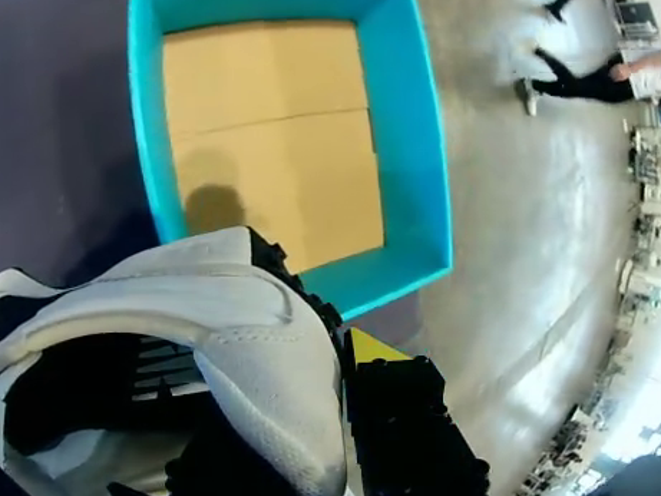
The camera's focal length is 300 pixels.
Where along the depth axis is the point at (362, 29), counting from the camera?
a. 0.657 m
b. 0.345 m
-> b
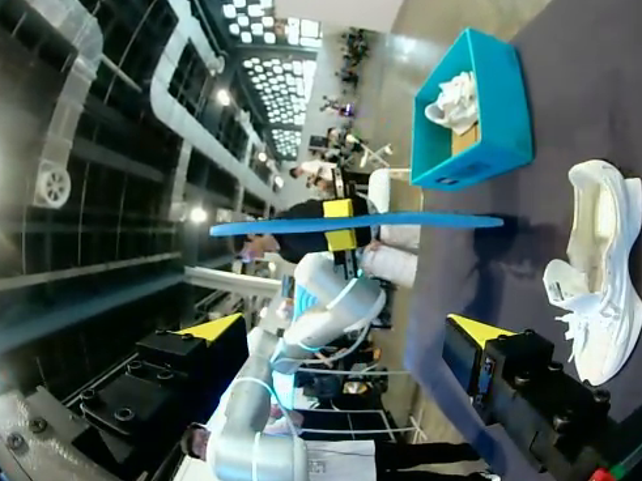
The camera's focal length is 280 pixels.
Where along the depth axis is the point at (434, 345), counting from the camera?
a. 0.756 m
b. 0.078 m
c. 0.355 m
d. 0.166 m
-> a
